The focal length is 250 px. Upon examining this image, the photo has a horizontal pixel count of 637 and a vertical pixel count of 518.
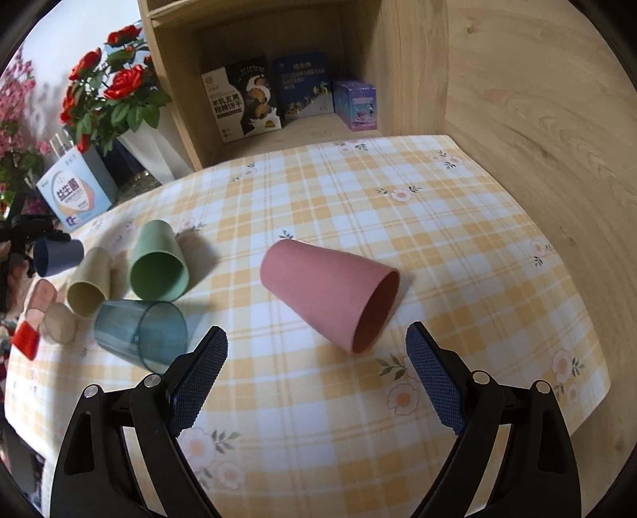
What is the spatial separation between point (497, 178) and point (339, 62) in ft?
1.831

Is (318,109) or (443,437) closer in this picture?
(443,437)

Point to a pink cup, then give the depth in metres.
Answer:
(331, 291), 0.161 metres

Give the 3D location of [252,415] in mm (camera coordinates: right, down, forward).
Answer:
(-51, 122, 169)

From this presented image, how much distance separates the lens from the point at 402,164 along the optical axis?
36.9cm

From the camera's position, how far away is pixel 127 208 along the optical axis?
43.0 cm

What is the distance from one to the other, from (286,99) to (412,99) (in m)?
0.368

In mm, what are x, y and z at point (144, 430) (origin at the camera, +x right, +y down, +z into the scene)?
(-48, 47, 45)

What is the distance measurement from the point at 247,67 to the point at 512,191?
0.625m

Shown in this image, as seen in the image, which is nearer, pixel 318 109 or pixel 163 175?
pixel 163 175

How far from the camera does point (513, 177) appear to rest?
28.3 centimetres

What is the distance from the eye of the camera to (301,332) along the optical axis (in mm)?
213

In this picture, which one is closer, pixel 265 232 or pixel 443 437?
pixel 443 437

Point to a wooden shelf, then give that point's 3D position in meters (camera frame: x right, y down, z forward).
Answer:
(398,80), at (0.159, -0.352, 0.352)

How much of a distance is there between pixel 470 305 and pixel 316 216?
0.678ft

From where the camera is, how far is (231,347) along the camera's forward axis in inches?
8.27

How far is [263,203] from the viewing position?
342 mm

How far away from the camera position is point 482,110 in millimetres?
294

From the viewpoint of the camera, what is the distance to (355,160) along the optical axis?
1.273 feet
